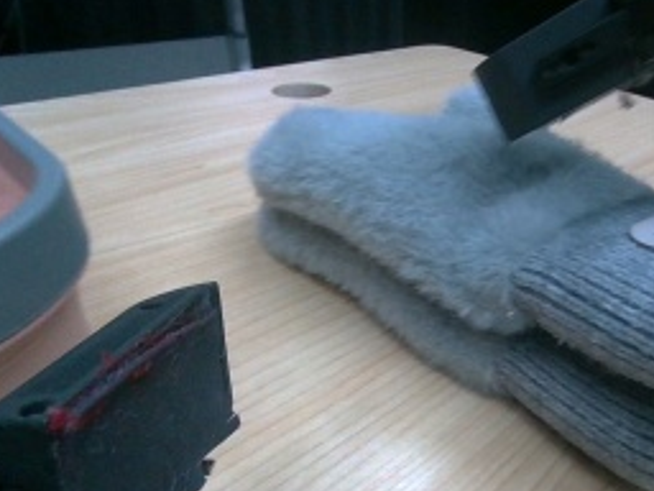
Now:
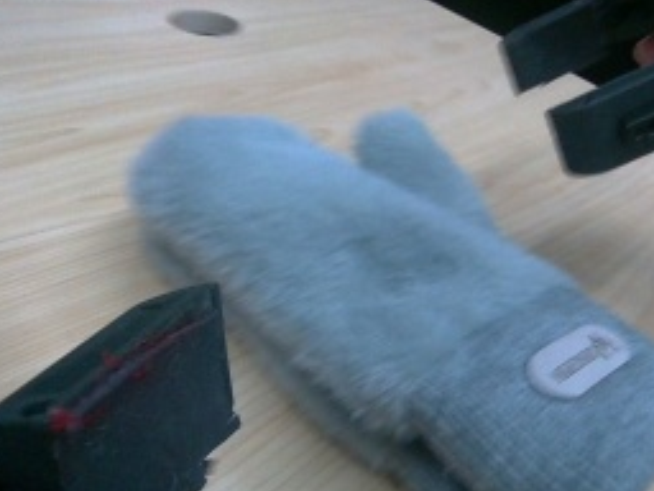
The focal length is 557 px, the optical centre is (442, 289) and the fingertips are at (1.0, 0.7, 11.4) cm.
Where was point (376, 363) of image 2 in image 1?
[481, 256]
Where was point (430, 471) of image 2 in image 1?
[544, 365]
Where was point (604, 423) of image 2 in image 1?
out of view
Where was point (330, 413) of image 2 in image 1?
[440, 331]
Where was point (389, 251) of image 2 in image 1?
[486, 168]
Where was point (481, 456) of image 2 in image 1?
[595, 303]
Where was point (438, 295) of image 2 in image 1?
[535, 196]
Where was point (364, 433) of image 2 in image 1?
[474, 336]
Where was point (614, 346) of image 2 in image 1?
out of view
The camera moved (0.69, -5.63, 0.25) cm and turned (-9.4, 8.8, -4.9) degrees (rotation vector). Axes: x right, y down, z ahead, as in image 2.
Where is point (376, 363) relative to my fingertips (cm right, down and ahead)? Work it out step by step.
Match in image 1: (481, 256)
Lens distortion: small
With the camera's turn undone = (481, 256) rotated by (9.4, -8.8, 4.9) degrees = (402, 162)
Disparity in y = 162 - 363 = -201 px
Pixels from centre = 162 - 289 = -127 px
Depth = (focal length * move down - pixels from centre * move ahead) / disparity = (557 * (-5.63) - (-127) * 0.25) / (-201) = (-3135.91 - (-31.75)) / (-201) = -3104.16 / (-201) = 15.4 cm
Right of the camera = (x - centre x) * depth / focal length = (376 - 442) * 15.4 / 557 = -1.8 cm
Down from the camera = (y - centre y) * depth / focal length = (363 - 289) * 15.4 / 557 = 2.0 cm
Offset = (right, down, depth) - fingertips = (-1.8, 2.0, 15.4) - (1.0, 0.7, 11.4) = (-2.8, 1.3, 4.0) cm
Would closing now pinch that exact spot? no
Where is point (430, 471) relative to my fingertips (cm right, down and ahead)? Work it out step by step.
Match in image 1: (544, 365)
Lens distortion: small
With the camera's turn undone = (544, 365) rotated by (9.4, -8.8, 4.9) degrees = (454, 277)
Disparity in y = 277 - 471 = -194 px
Pixels from centre = 277 - 289 = -12 px
Depth = (focal length * move down - pixels from centre * move ahead) / disparity = (557 * (-5.63) - (-12) * 0.25) / (-194) = (-3135.91 - (-3)) / (-194) = -3132.91 / (-194) = 16.1 cm
Right of the camera = (x - centre x) * depth / focal length = (430 - 442) * 16.1 / 557 = -0.3 cm
Down from the camera = (y - centre y) * depth / focal length = (471 - 289) * 16.1 / 557 = 5.3 cm
Offset = (right, down, depth) - fingertips = (-0.3, 5.3, 16.1) - (1.0, 0.7, 11.4) = (-1.3, 4.6, 4.7) cm
Would closing now pinch that exact spot? no
